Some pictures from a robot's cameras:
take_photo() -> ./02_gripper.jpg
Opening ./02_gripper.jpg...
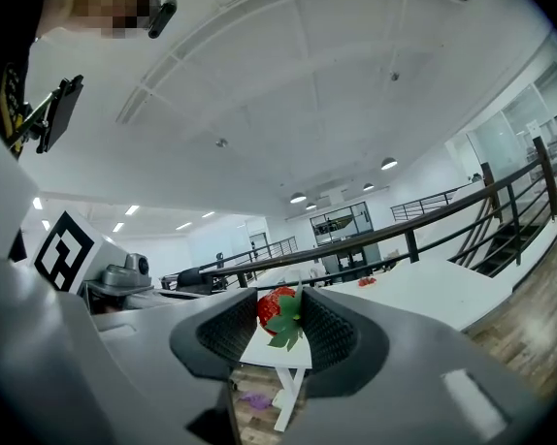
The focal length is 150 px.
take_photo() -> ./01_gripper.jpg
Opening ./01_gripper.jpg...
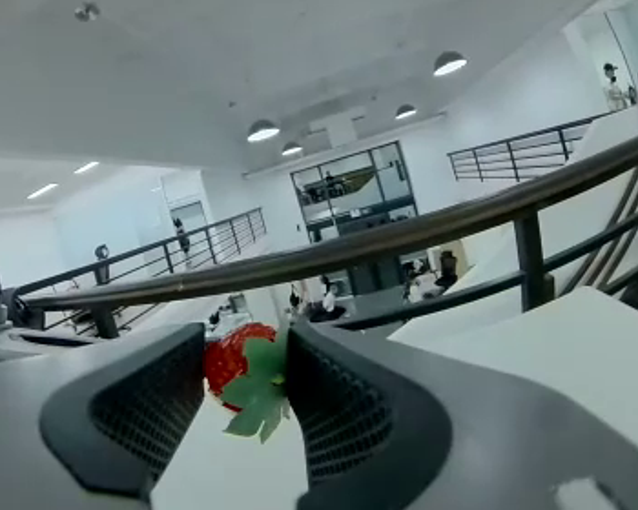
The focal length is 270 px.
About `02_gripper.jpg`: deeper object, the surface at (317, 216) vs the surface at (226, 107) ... The surface at (317, 216).
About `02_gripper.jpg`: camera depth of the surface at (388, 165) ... 3.61 metres.
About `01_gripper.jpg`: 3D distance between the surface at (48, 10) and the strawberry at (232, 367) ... 3.29 metres.
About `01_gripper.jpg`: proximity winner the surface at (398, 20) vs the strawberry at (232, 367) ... The strawberry at (232, 367).
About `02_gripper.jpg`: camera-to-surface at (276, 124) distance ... 2.90 metres.
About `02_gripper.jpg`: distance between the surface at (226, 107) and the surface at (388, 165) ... 4.53 metres.
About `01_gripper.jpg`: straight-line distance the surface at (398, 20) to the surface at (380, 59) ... 1.16 metres.
